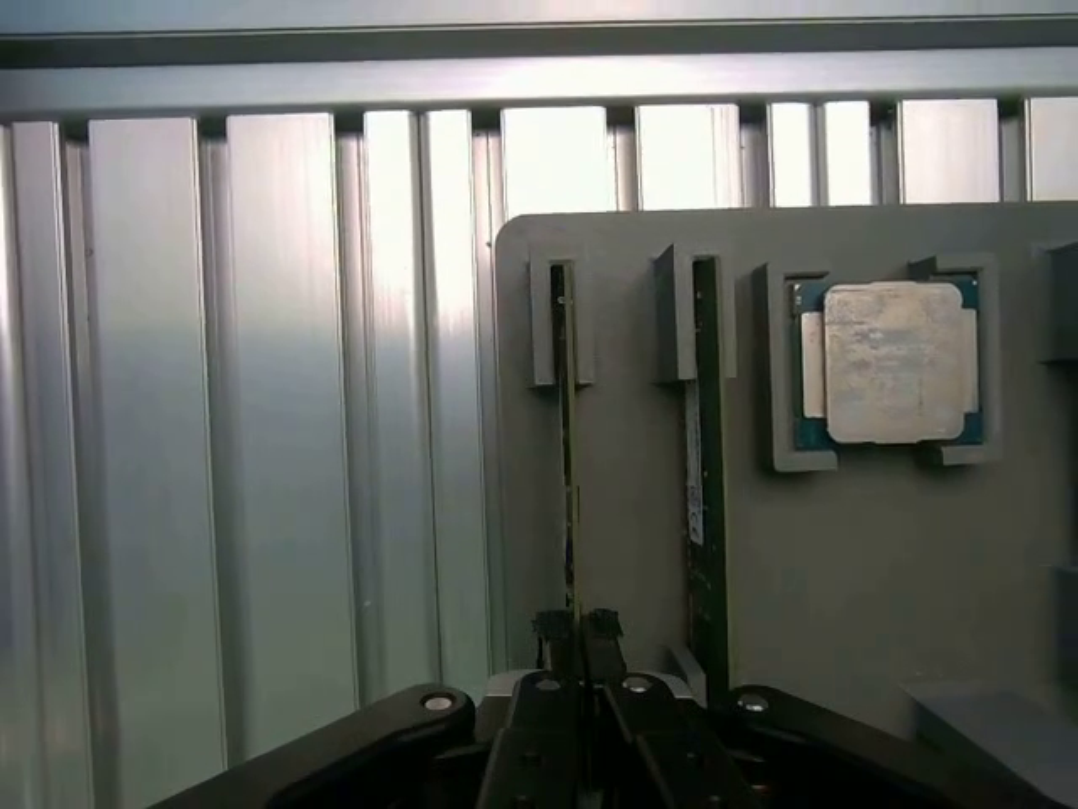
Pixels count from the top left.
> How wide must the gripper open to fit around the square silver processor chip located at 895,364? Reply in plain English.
The square silver processor chip located at 895,364 is roughly 4.0 cm across.
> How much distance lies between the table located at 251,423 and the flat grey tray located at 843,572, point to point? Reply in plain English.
The table located at 251,423 and the flat grey tray located at 843,572 sit about 17.6 cm from each other.
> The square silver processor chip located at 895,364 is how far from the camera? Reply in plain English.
Along the camera's viewing axis, the square silver processor chip located at 895,364 is 17.5 cm out.
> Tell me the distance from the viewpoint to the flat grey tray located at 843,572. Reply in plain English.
The range from the camera to the flat grey tray located at 843,572 is 18.9 cm.
